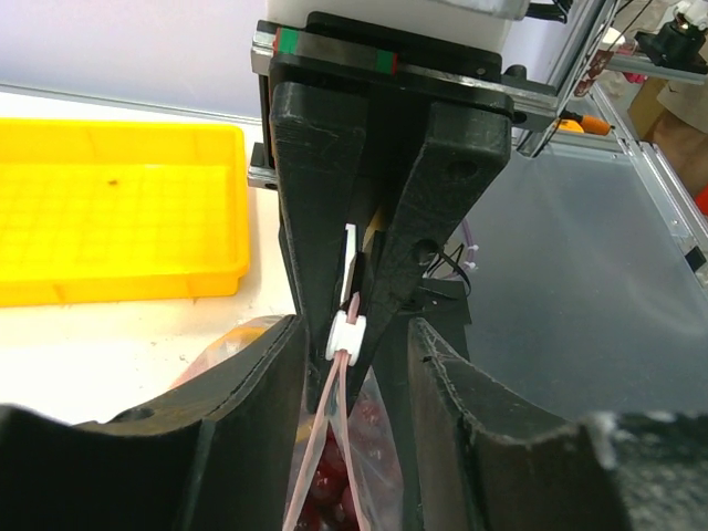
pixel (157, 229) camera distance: 585 mm
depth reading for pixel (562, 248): 678 mm
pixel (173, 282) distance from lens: 500 mm
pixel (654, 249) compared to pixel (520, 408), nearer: pixel (520, 408)
